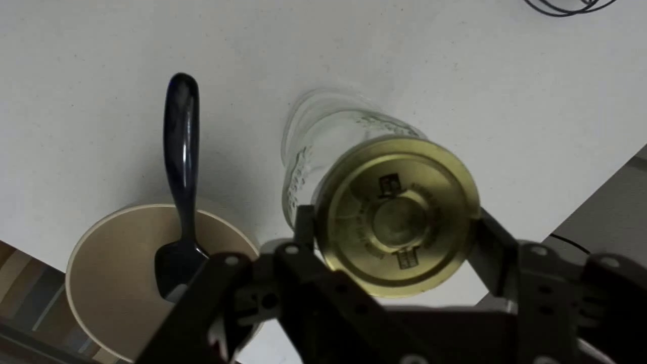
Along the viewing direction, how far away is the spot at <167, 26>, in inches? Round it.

11

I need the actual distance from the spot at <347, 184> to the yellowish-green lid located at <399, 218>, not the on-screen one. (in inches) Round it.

1

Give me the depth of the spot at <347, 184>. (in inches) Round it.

6

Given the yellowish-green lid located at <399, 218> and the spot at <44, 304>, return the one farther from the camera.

spot at <44, 304>

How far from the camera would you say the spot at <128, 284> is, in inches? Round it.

13

